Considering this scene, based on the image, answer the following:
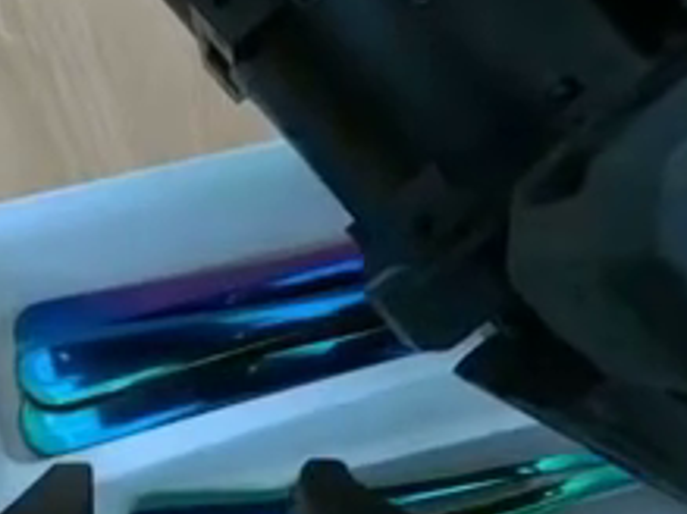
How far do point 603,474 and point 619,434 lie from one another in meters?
0.13

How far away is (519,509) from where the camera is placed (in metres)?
0.26

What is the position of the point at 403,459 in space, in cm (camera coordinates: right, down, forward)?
(1.4, 5.2, 27.0)

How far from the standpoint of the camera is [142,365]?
254 millimetres

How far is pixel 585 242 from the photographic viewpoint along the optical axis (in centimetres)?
8.3

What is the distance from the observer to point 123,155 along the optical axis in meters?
0.31

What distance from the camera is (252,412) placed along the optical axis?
25.4cm

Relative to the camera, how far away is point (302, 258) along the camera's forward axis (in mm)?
273

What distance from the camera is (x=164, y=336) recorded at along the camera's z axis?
258 mm

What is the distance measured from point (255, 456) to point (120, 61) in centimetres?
14.1

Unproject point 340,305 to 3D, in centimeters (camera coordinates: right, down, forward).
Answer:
(-0.2, 1.3, 26.6)

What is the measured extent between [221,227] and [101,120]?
0.07m

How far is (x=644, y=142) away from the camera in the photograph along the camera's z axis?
83 mm

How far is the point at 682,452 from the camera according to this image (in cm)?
14.8

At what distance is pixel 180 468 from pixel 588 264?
183mm

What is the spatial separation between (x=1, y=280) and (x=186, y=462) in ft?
0.22

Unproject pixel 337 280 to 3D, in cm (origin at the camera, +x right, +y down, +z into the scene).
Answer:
(-0.3, 0.6, 26.9)
